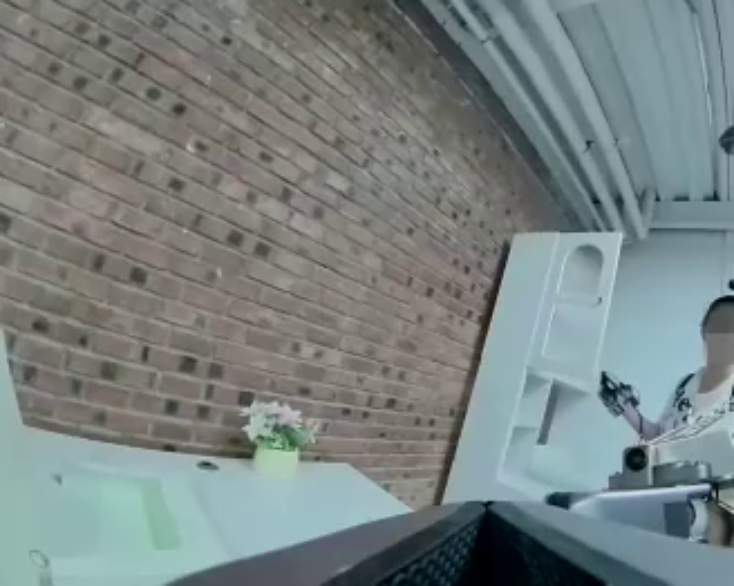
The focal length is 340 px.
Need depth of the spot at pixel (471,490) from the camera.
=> From the look of it, the spot at pixel (471,490) is 1.25 m from the camera.
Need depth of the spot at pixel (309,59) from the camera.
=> The range from the camera to the spot at pixel (309,59) is 1.03 m.
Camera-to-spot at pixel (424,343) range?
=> The camera sees the spot at pixel (424,343) at a depth of 1.35 m.
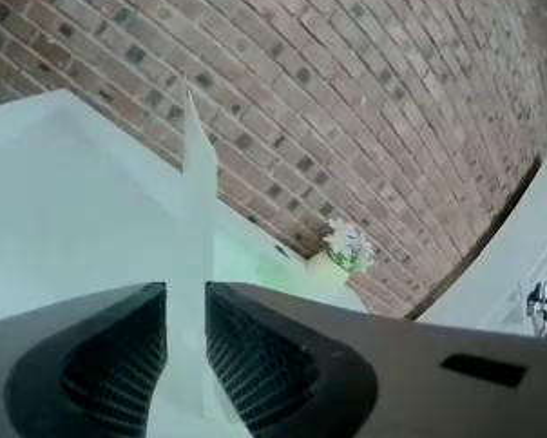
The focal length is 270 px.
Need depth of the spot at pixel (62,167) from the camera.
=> From the look of it, the spot at pixel (62,167) is 0.31 m from the camera.
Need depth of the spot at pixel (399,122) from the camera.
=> The range from the camera to the spot at pixel (399,122) is 0.83 m.
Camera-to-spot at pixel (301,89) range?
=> The camera sees the spot at pixel (301,89) at a depth of 0.67 m.
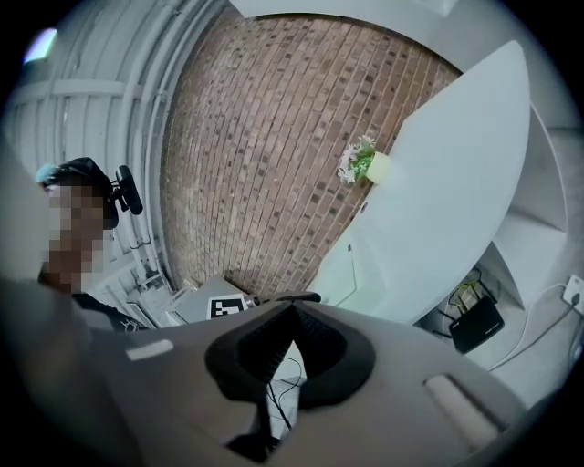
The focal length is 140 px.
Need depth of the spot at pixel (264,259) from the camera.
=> From the look of it, the spot at pixel (264,259) is 1.00 m from the camera.
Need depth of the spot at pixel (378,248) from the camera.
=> The range from the camera to the spot at pixel (378,248) is 0.32 m.
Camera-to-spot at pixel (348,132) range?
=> The camera sees the spot at pixel (348,132) at a depth of 0.55 m.
